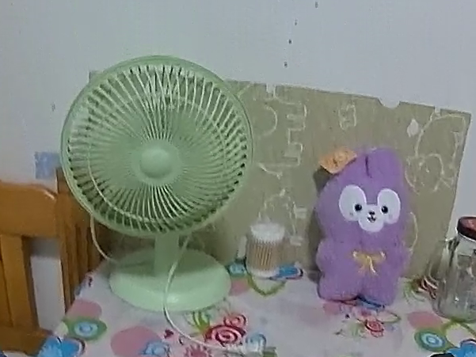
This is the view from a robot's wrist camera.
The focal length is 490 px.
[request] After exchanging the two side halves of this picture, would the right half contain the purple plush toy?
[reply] no
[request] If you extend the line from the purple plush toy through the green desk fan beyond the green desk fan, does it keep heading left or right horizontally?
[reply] left
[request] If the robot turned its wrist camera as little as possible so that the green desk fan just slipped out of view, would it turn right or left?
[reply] right
